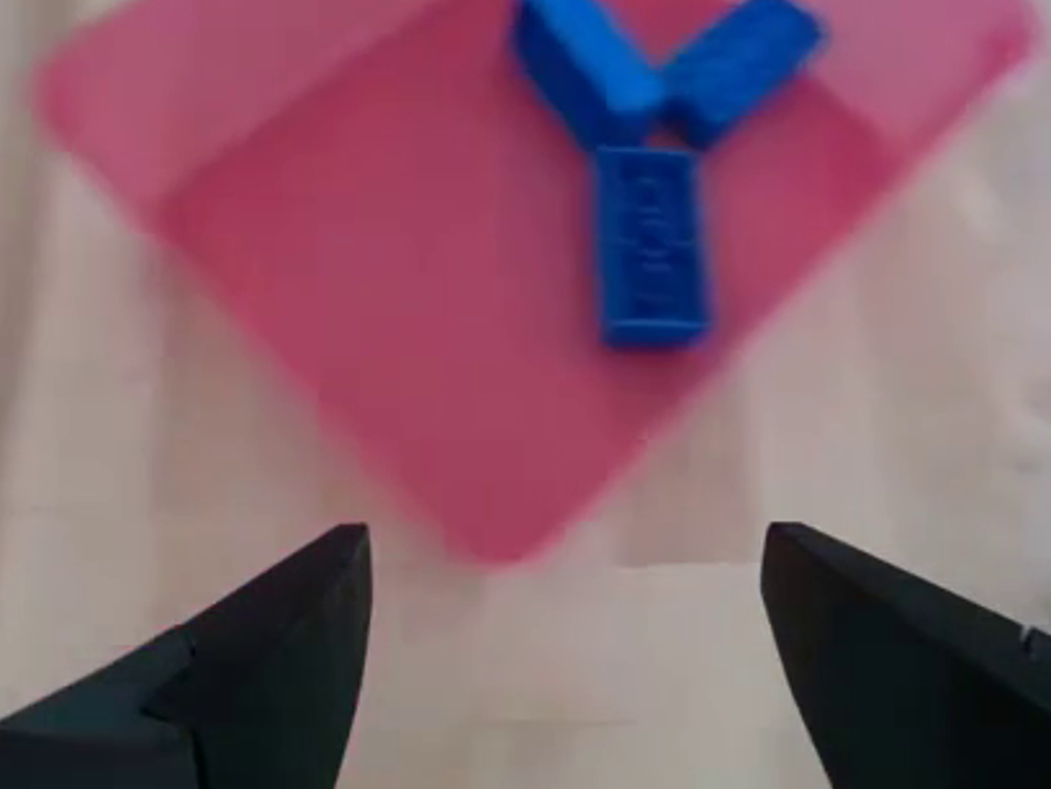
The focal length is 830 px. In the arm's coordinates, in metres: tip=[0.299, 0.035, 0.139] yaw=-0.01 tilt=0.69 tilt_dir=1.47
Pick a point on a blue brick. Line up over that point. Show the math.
Blue brick: pixel (749, 52)
Spot straight below the gripper: (485, 635)
Gap right in the image: about 0.092 m
Gap up in the image: about 0.202 m
Image right, in the arm's axes = (cos(yaw), sin(yaw)) = (cos(-0.01), sin(-0.01)) = (1.000, -0.010)
Image up, in the arm's axes = (-sin(yaw), cos(yaw)) = (0.010, 1.000)
Move = gap right * image right + gap up * image up = 0.092 * (1.000, -0.010) + 0.202 * (0.010, 1.000) = (0.094, 0.201) m
New position = tip + move = (0.299, 0.035) + (0.094, 0.201) = (0.393, 0.236) m
Length of the move = sqrt(0.094^2 + 0.201^2) = 0.222 m
Lined up to begin with (within 0.02 m)? 0.222 >= 0.02, so no
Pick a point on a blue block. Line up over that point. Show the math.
Blue block: pixel (594, 75)
Spot straight below the gripper: (485, 635)
Gap right in the image: about 0.032 m
Gap up in the image: about 0.175 m
Image right, in the arm's axes = (cos(yaw), sin(yaw)) = (cos(-0.01), sin(-0.01)) = (1.000, -0.010)
Image up, in the arm's axes = (-sin(yaw), cos(yaw)) = (0.010, 1.000)
Move = gap right * image right + gap up * image up = 0.032 * (1.000, -0.010) + 0.175 * (0.010, 1.000) = (0.034, 0.175) m
New position = tip + move = (0.299, 0.035) + (0.034, 0.175) = (0.333, 0.210) m
Length of the move = sqrt(0.034^2 + 0.175^2) = 0.178 m
Lined up to begin with (within 0.02 m)? 0.178 >= 0.02, so no
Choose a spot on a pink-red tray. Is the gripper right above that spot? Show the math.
Pink-red tray: pixel (309, 124)
Spot straight below the gripper: (485, 635)
Gap right in the image: about -0.064 m
Gap up in the image: about 0.174 m
Image right, in the arm's axes = (cos(yaw), sin(yaw)) = (cos(-0.01), sin(-0.01)) = (1.000, -0.010)
Image up, in the arm's axes = (-sin(yaw), cos(yaw)) = (0.010, 1.000)
Move = gap right * image right + gap up * image up = -0.064 * (1.000, -0.010) + 0.174 * (0.010, 1.000) = (-0.062, 0.175) m
New position = tip + move = (0.299, 0.035) + (-0.062, 0.175) = (0.237, 0.210) m
Length of the move = sqrt((-0.062)^2 + 0.175^2) = 0.186 m
Lined up (within 0.02 m)? 0.186 >= 0.02, so no
